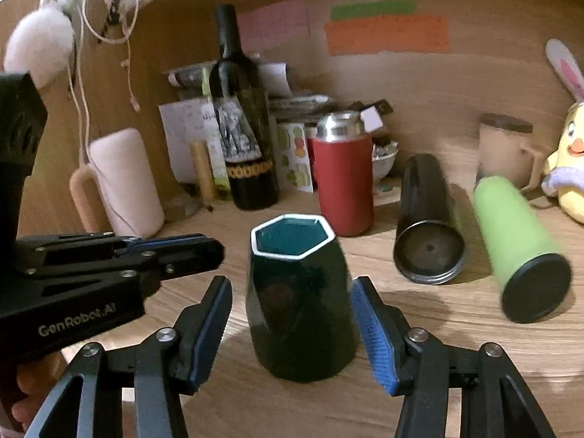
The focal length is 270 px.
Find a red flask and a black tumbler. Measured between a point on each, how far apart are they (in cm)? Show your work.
Red flask: pixel (342, 142), depth ≈ 24.2 cm
Black tumbler: pixel (428, 246), depth ≈ 19.6 cm
Offset across the image ≈ 11.3 cm
Depth offset = 24.2 - 19.6 = 4.6 cm
Distance = √(offset across the image² + depth offset²) = √(11.3² + 4.6²) = 12.2 cm
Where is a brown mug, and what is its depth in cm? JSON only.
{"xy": [508, 154], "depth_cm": 26.2}
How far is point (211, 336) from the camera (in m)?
0.09
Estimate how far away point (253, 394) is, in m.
0.14
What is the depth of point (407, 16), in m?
0.31
